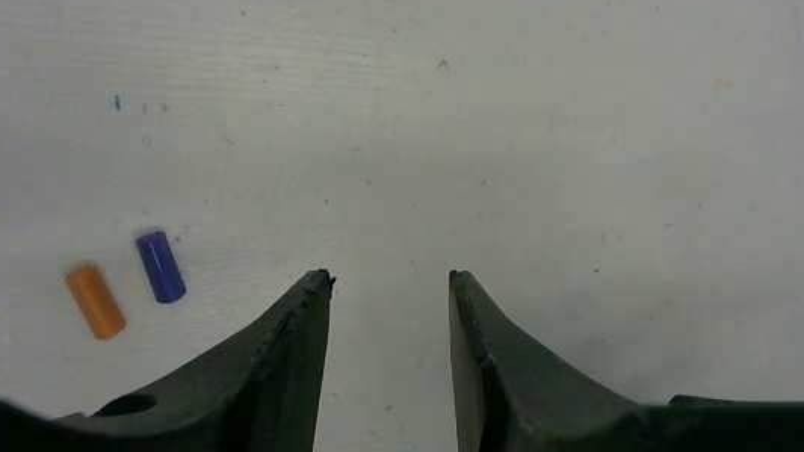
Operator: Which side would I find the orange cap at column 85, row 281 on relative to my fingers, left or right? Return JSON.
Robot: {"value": "left"}
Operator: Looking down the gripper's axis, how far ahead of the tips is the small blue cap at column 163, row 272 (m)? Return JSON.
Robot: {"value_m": 0.060}
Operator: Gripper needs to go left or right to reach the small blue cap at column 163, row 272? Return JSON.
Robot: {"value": "left"}
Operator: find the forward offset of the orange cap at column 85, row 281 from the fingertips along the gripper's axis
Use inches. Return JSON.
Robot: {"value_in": 2.0}
